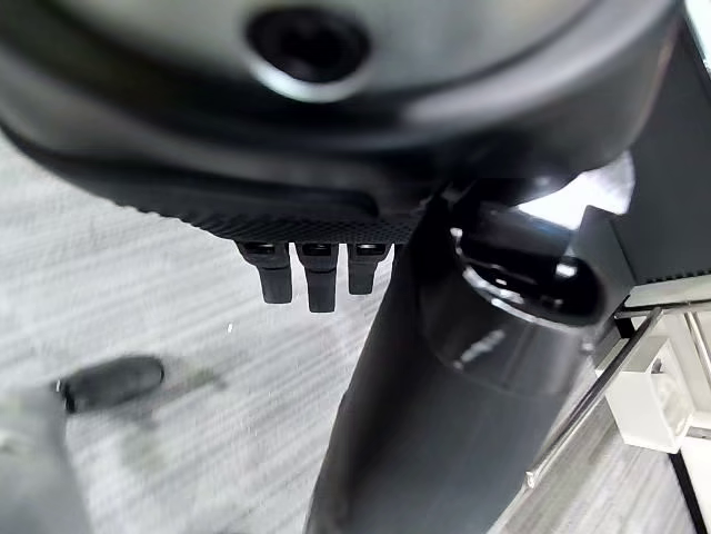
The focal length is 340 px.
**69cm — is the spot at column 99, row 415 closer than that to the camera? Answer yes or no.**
yes

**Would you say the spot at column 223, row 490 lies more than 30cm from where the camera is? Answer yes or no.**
yes

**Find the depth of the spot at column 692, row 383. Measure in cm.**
104.1cm

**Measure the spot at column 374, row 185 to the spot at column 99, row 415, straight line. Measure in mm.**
634mm

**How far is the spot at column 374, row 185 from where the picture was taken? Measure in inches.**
2.5in

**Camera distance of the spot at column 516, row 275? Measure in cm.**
7.1cm

